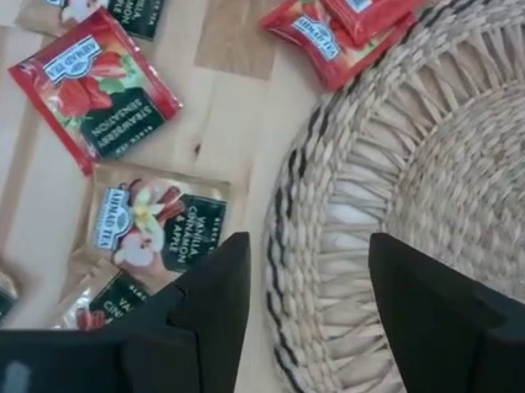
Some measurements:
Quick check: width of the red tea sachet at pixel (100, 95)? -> 6.3 centimeters.
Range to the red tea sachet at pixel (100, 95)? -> 22.0 centimeters.
